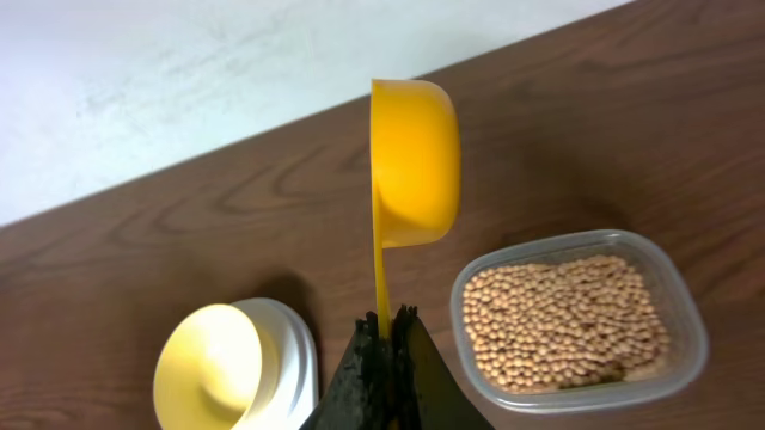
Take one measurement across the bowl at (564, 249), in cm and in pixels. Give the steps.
True size ≈ 15.9 cm
Edges: (456, 343), (693, 303)
Apparent size = sqrt((693 - 456)^2 + (343 - 303)^2) = 240 px
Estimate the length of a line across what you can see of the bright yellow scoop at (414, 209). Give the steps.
True size ≈ 2.5 cm
Edges: (373, 209), (457, 209)
Apparent size = 457 - 373 = 84 px
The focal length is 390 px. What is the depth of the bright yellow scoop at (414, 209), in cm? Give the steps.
Depth = focal length * true size / apparent size = 390 * 2.5 / 84 = 11.6 cm
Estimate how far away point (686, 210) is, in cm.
34.6
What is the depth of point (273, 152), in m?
0.553
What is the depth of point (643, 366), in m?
0.273
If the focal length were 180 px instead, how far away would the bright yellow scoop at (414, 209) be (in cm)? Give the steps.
Depth = focal length * true size / apparent size = 180 * 2.5 / 84 = 5.4 cm
